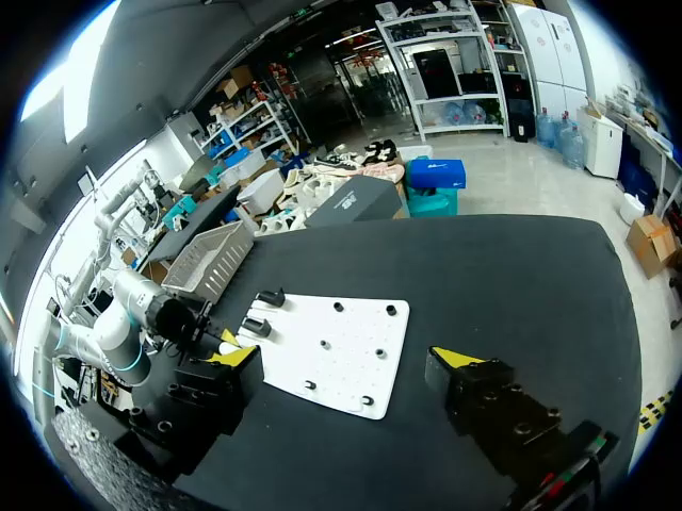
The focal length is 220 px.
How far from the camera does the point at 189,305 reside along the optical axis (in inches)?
22.13

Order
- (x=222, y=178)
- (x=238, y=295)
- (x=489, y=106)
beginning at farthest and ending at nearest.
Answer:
(x=222, y=178)
(x=489, y=106)
(x=238, y=295)

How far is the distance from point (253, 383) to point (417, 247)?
0.328 m

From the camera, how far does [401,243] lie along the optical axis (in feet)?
1.253

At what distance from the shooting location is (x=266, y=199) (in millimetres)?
1718

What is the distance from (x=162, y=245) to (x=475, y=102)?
3.764m

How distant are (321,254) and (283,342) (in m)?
0.193

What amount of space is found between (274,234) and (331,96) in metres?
4.407

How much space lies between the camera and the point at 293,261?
1.554 feet

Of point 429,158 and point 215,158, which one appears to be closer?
point 429,158

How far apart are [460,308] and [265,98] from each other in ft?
12.146

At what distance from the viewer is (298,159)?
320.7cm

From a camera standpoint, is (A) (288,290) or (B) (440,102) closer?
(A) (288,290)

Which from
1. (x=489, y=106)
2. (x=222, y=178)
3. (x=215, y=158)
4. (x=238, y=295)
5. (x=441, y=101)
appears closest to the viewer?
(x=238, y=295)

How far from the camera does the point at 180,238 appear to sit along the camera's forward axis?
1.246 meters

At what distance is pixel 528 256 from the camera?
25.6 centimetres

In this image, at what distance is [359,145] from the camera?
3125 mm

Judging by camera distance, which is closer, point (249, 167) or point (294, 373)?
point (294, 373)

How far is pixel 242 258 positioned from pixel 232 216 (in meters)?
1.494

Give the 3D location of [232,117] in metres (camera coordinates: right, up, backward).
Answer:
(-1.952, 2.603, -2.895)

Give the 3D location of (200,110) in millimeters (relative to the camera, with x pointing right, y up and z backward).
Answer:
(-3163, 3449, -3234)

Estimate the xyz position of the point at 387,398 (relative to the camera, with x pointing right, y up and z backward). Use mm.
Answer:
(47, -148, -219)

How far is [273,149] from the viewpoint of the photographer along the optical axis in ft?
11.021
